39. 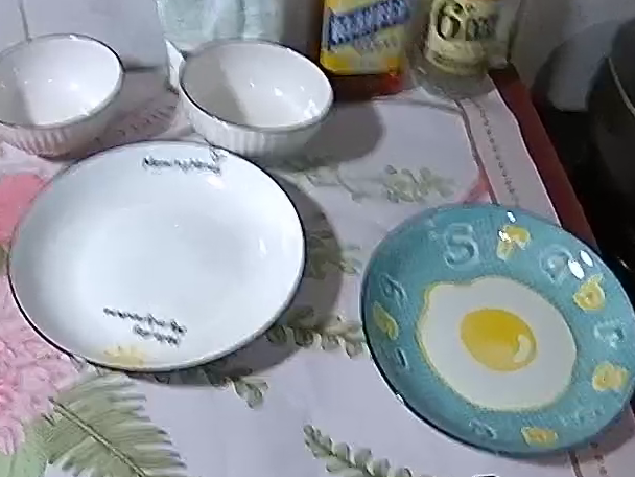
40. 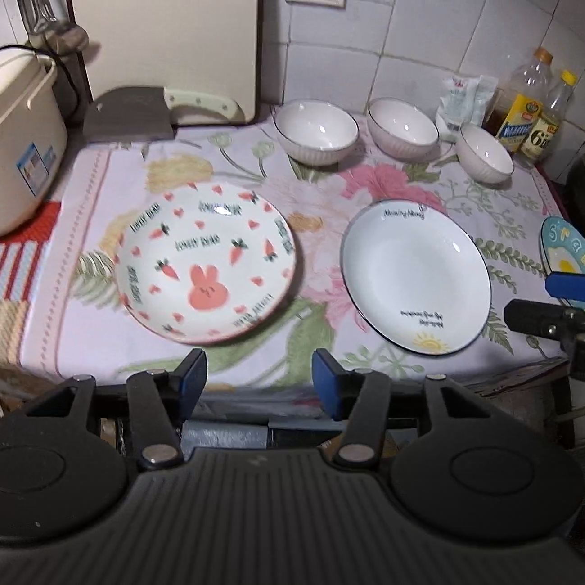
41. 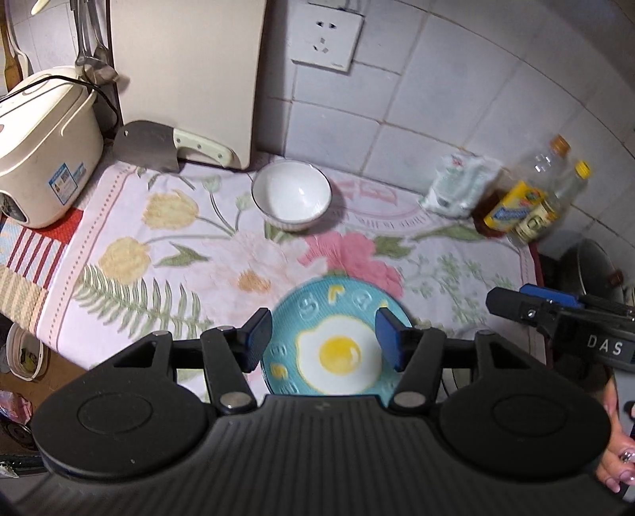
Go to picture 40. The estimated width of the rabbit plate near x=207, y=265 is 0.198 m.
